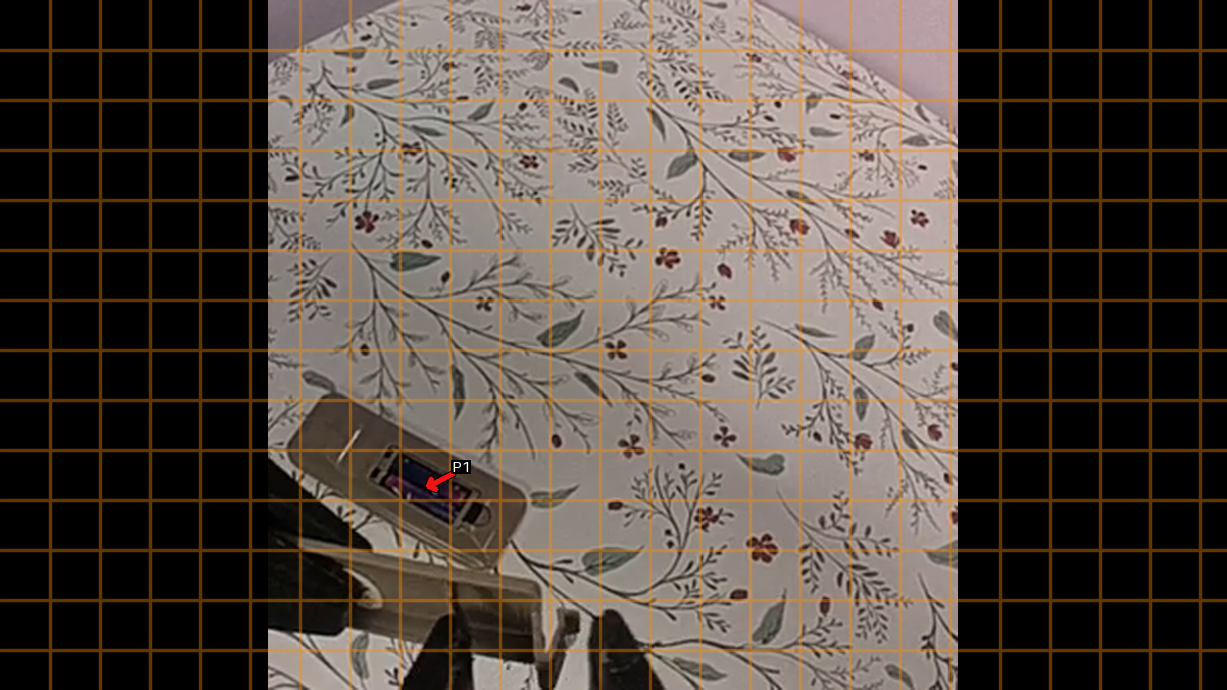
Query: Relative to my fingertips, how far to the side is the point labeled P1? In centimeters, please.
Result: left: 4.7 cm
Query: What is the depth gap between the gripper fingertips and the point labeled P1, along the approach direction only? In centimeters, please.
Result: 20.5 cm
